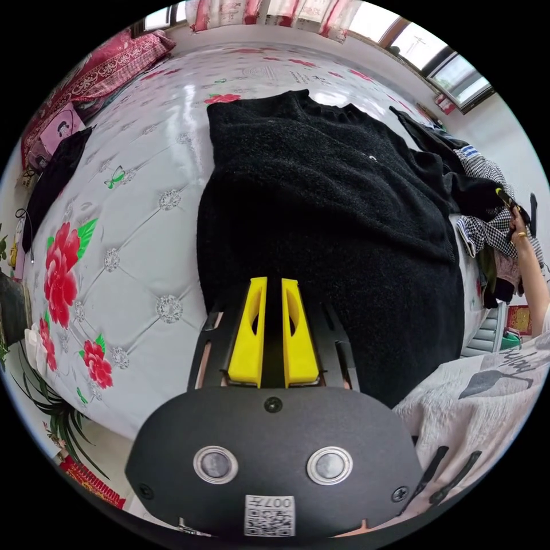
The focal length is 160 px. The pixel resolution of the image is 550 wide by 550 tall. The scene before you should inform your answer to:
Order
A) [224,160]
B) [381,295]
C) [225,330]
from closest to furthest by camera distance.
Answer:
[225,330] < [224,160] < [381,295]

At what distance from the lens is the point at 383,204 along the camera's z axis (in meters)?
0.194

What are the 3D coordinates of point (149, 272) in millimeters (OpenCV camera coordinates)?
(-158, -8, 159)

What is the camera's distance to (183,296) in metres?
0.165

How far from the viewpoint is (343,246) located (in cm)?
18.4

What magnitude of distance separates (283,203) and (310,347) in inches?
5.58

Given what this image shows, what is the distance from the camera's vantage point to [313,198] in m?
0.162

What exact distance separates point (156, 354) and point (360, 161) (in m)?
0.407

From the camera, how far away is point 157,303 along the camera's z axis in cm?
15.8

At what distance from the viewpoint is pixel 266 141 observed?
15.5 cm

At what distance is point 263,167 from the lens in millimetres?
136

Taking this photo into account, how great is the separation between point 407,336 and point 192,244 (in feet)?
1.012

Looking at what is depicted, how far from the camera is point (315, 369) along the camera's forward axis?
2.49 inches

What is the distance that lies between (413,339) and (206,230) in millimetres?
305

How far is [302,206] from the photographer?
0.534 feet

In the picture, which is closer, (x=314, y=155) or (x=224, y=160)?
(x=224, y=160)

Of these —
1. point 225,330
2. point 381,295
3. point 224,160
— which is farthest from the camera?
point 381,295

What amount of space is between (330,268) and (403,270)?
0.114m

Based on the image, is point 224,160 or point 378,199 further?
point 378,199

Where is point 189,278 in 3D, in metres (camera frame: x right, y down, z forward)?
(-0.102, 0.000, 0.168)

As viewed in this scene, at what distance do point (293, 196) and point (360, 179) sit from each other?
0.419 feet

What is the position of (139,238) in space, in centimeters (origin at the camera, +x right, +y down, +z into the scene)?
(-18.1, -5.3, 16.0)
